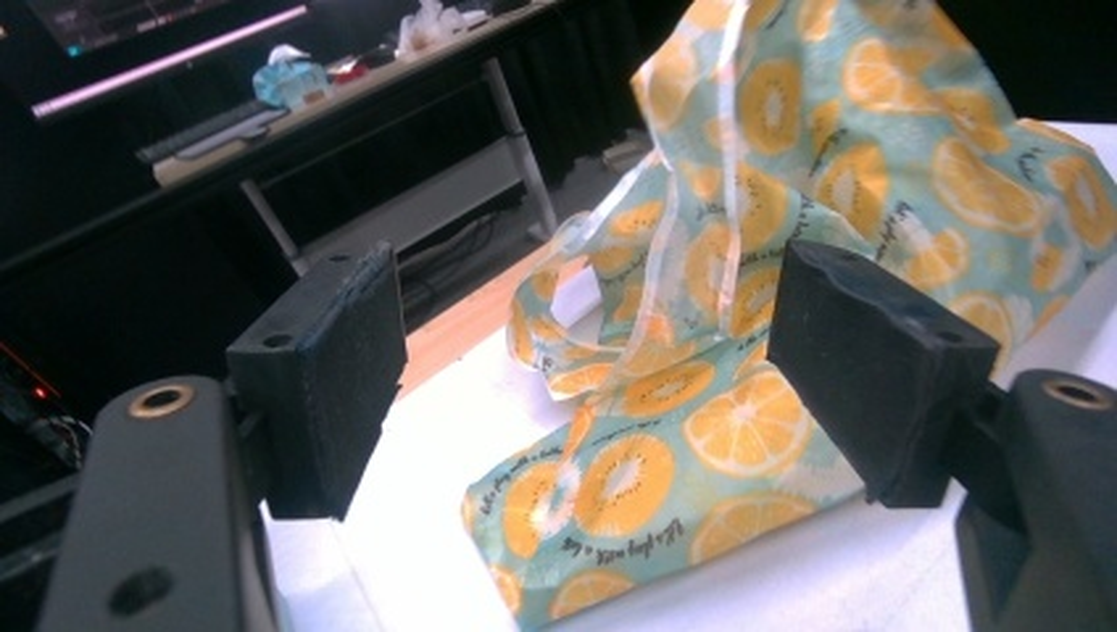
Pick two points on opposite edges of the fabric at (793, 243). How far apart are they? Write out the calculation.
Physical size: about 33.1 cm
Edge pixels: (490, 570), (973, 51)
Size in the image = sqrt((973 - 490)^2 + (570 - 51)^2) = 709 px
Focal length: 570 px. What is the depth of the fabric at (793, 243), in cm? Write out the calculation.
Distance from the camera = focal length * physical size / size in the image = 570 * 33.1 / 709 = 26.6 cm
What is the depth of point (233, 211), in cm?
140.8
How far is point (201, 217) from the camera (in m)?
1.39
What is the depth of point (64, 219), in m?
1.41
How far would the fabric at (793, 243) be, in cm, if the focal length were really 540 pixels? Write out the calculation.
Distance from the camera = focal length * physical size / size in the image = 540 * 33.1 / 709 = 25.2 cm
